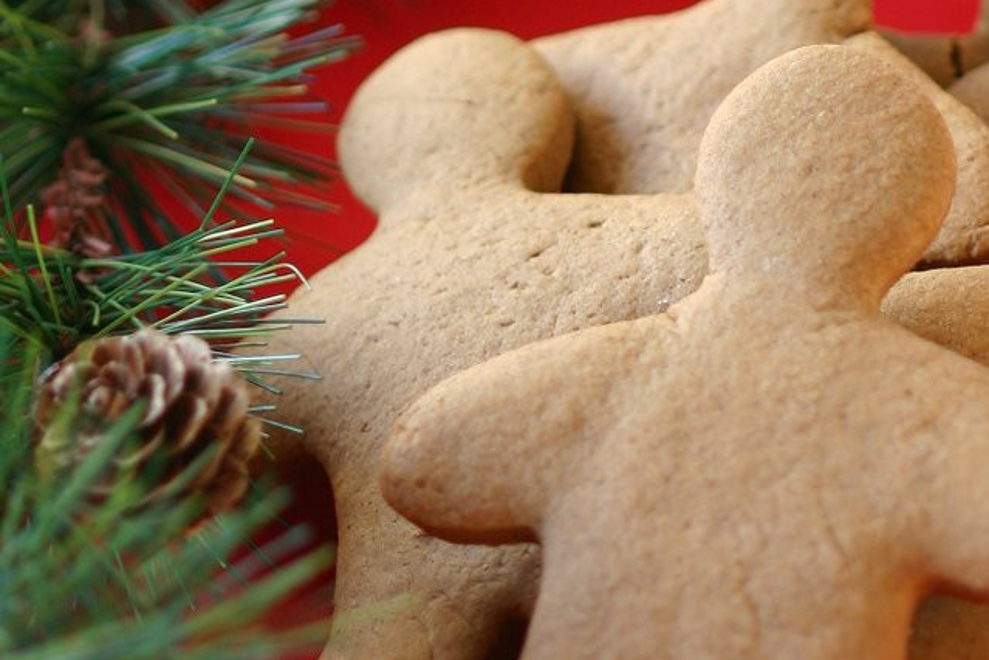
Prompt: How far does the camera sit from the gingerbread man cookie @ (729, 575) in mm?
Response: 356

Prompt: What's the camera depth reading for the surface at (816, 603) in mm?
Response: 353

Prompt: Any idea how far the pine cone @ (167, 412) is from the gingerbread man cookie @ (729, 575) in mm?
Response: 63

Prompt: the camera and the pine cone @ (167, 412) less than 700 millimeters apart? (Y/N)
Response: Y

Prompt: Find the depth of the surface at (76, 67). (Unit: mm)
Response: 436

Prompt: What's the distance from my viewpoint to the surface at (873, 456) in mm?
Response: 359

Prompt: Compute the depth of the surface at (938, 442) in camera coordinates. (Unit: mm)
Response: 358

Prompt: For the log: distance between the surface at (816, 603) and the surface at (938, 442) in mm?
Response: 22

